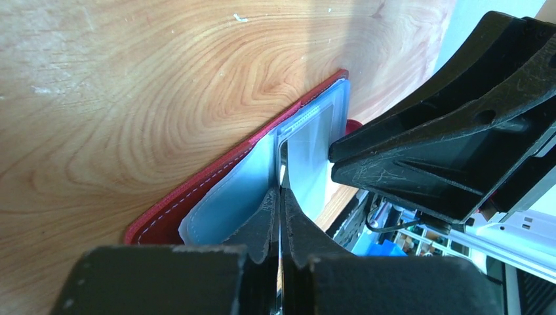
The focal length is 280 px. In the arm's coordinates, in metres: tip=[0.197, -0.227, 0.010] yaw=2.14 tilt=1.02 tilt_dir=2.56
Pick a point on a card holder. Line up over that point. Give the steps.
Card holder: pixel (153, 230)
Going straight down, the gripper lands at: (270, 189)
Offset right in the picture ≈ -0.067 m
Offset up in the picture ≈ 0.026 m (measured parallel to the ground, though from here the point appears below the landing spot)
Picture right, in the arm's axes = (cos(yaw), sin(yaw)) = (cos(2.14), sin(2.14)) = (-0.539, 0.842)
Picture up, in the arm's axes = (-sin(yaw), cos(yaw)) = (-0.842, -0.539)
Move = offset right * picture right + offset up * picture up = -0.067 * (-0.539, 0.842) + 0.026 * (-0.842, -0.539) = (0.014, -0.070) m
Target = tip + move = (0.197, -0.227) + (0.014, -0.070) = (0.211, -0.297) m
Length of the move = sqrt(0.014^2 + (-0.070)^2) = 0.071 m
Lined up before moving (within 0.02 m)? 0.071 >= 0.02, so no
